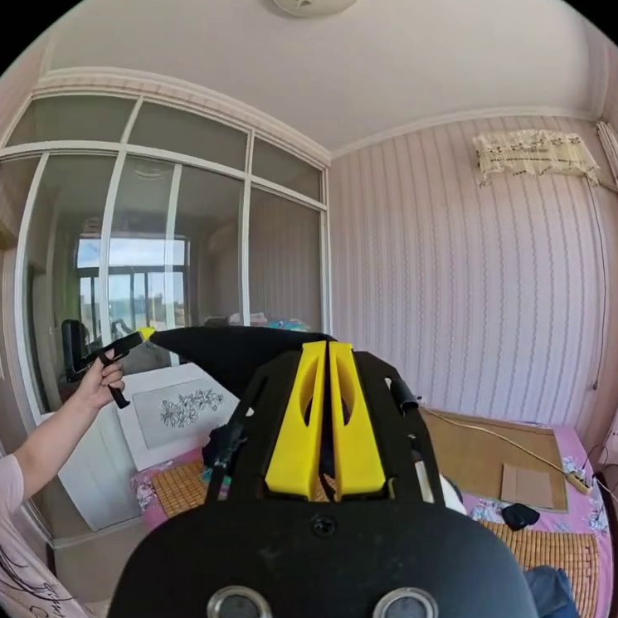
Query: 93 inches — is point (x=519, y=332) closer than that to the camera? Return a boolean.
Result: true
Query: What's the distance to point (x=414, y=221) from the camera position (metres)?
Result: The depth is 1.908 metres.
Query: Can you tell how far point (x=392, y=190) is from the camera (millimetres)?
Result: About 2030 millimetres from the camera.
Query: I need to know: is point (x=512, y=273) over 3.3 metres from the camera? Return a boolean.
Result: false
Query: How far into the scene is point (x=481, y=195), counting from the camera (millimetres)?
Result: Maybe 1463 millimetres.
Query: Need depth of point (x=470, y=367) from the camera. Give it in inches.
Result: The camera is 62.6 inches from point (x=470, y=367).
